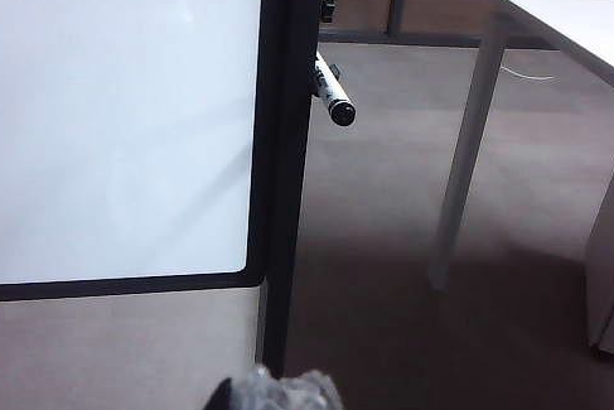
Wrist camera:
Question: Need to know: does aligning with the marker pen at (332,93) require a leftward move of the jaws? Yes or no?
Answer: no

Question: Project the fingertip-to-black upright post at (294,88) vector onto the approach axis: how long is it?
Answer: Ignoring sideways offset, the black upright post at (294,88) is ahead of the fingertips along the tool axis by 29.0 cm.

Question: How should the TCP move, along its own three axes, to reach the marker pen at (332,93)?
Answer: The hand-frame displacement from the fingertips to the marker pen at (332,93) is 2.7 cm right, 6.6 cm down and 26.1 cm forward.

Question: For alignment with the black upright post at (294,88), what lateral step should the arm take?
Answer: Measured left/right from the fingertips, the black upright post at (294,88) sits 0.3 cm right.

